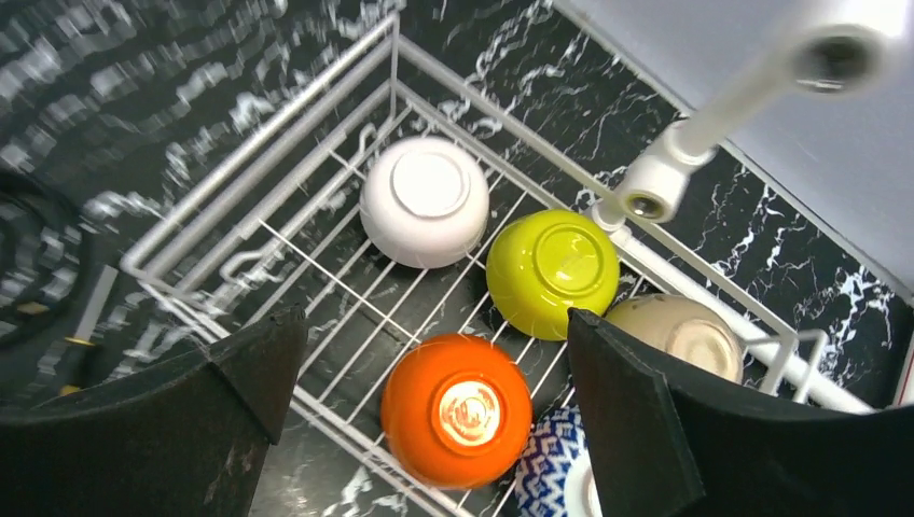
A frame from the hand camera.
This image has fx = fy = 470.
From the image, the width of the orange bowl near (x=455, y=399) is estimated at 10.8 centimeters.
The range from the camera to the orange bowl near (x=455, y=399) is 31.4 centimeters.
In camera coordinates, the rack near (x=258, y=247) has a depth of 41.9 centimeters.
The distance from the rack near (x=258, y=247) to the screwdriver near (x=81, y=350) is 15.5 centimeters.
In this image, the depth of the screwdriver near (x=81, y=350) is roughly 36.8 centimeters.
